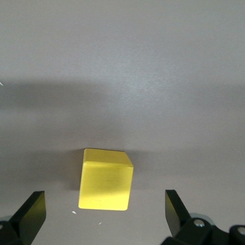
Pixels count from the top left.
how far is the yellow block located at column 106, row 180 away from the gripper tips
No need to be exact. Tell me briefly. Roughly 4 centimetres.
